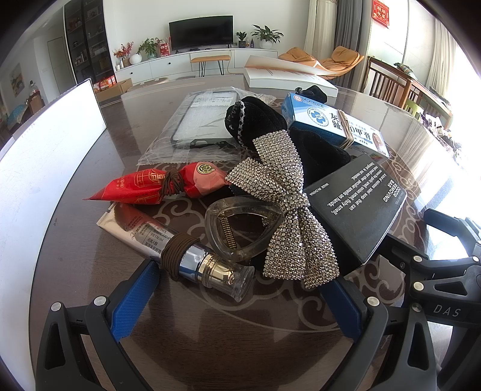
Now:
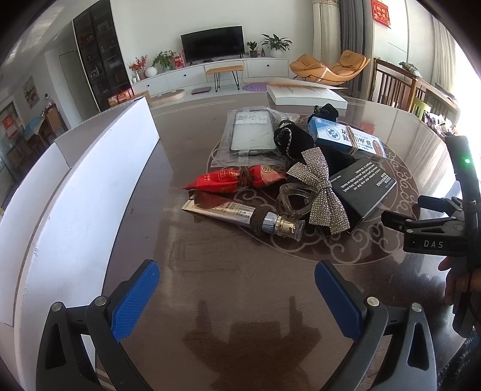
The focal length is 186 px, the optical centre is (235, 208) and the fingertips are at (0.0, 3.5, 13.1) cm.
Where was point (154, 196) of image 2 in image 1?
[79, 203]
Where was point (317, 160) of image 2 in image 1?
[282, 154]
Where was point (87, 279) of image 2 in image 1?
out of view
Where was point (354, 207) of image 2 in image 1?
[349, 243]
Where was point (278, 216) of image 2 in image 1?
[207, 255]
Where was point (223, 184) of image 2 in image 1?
[139, 192]
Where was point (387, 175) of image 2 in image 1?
[396, 184]
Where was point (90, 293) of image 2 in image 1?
out of view
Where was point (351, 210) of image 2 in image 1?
[345, 249]
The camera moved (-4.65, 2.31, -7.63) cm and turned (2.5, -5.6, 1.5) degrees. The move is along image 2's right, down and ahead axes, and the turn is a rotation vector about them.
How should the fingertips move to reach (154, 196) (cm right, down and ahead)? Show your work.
Same point in image 1: (79, 203)
Lens distortion: too large to triangulate
Depth ≈ 24.1 cm
Right of the camera ≈ -11.4 cm
Down from the camera ≈ -1.7 cm
From the fingertips = (right, down, depth) - fingertips = (-11.4, -1.7, 24.1) - (0.0, 3.5, 13.1) = (-11.4, -5.2, 11.0) cm
Between the fingers? no
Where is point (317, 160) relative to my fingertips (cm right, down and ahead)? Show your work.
Same point in image 1: (282, 154)
Lens distortion: too large to triangulate
Depth ≈ 16.8 cm
Right of the camera ≈ 8.2 cm
Down from the camera ≈ -4.8 cm
From the fingertips = (right, down, depth) - fingertips = (8.2, -4.8, 16.8) - (0.0, 3.5, 13.1) = (8.2, -8.3, 3.7) cm
Between the fingers? no
